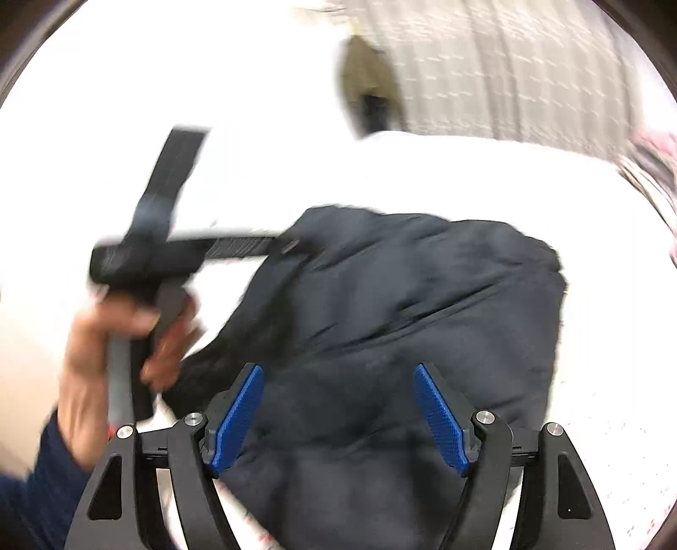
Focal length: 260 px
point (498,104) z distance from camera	132.4 centimeters
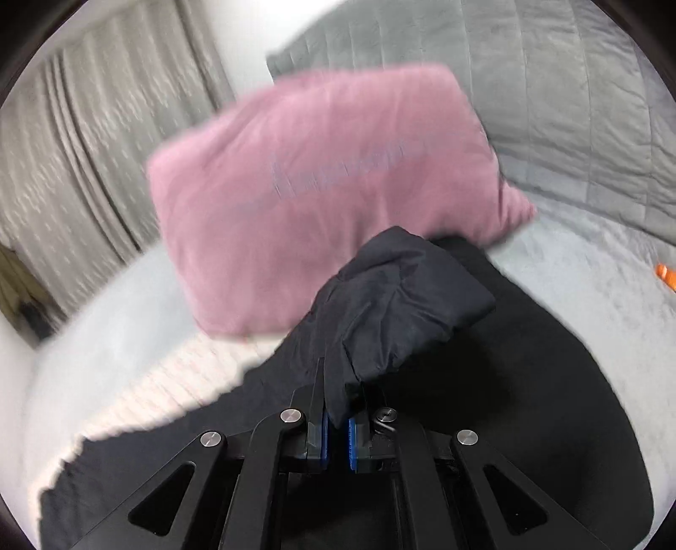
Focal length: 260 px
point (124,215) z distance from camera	145.2 centimeters
